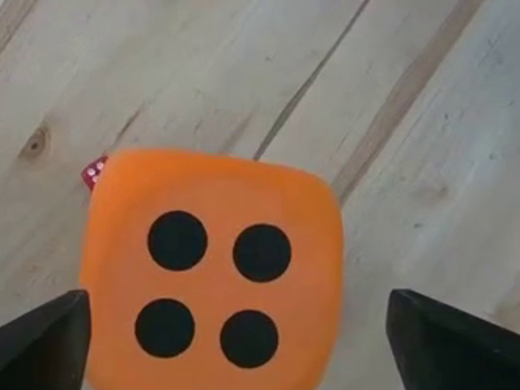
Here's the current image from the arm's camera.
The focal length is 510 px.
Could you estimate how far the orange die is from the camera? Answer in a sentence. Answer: Seen from the camera, the orange die lies at a depth of 146 mm.
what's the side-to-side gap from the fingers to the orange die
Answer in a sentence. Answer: The left/right displacement of the orange die relative to the tool tip is 5 mm left.
